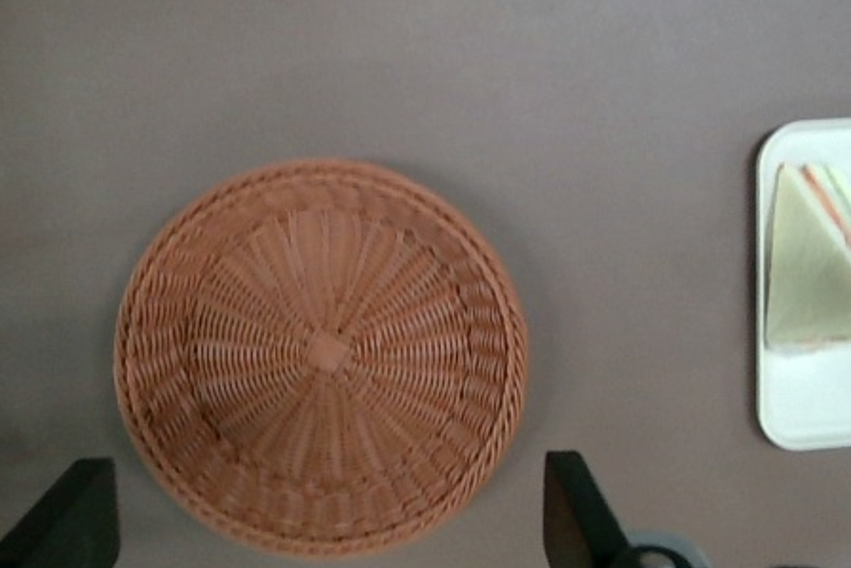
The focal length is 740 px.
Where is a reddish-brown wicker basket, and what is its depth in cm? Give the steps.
Position in the image: (321, 365)
Endpoints: (116, 358), (527, 358)
Apparent span = 527 - 116 = 411 px
True span ≈ 28.9 cm
Depth = focal length * true span / apparent span = 740 * 28.9 / 411 = 52.0 cm
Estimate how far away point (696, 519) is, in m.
0.61
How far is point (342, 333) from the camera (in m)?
0.56
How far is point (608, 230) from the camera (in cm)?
57.8
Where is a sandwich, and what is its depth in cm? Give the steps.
Position in the image: (836, 289)
Endpoints: (846, 181), (846, 339)
Apparent span = 339 - 181 = 158 px
True span ≈ 12.8 cm
Depth = focal length * true span / apparent span = 740 * 12.8 / 158 = 59.9 cm
